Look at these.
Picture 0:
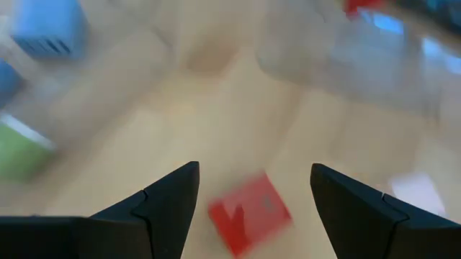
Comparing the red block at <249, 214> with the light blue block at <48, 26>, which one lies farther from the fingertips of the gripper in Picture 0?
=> the light blue block
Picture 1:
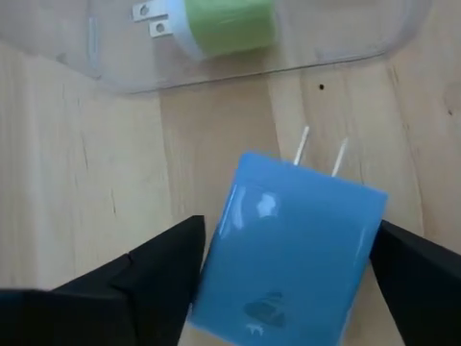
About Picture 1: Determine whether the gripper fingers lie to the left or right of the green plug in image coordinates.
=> right
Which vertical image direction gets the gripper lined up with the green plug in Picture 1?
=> up
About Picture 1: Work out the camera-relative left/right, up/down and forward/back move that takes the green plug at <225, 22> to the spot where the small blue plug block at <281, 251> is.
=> 17 mm to the right, 72 mm down, 19 mm back
